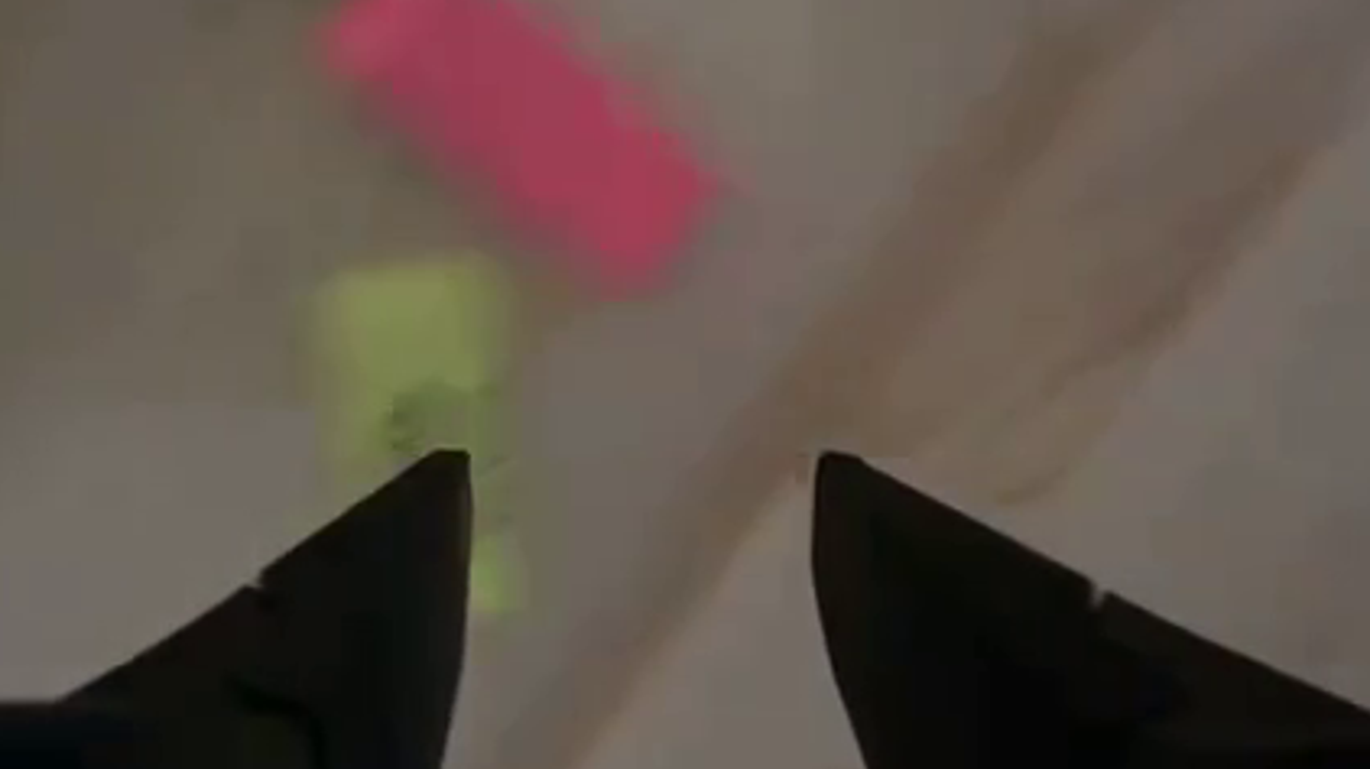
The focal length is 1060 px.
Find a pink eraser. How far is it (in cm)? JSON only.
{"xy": [530, 124], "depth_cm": 12.9}
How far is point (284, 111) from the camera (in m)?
0.122
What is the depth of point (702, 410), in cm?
15.2
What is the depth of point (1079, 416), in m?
0.174
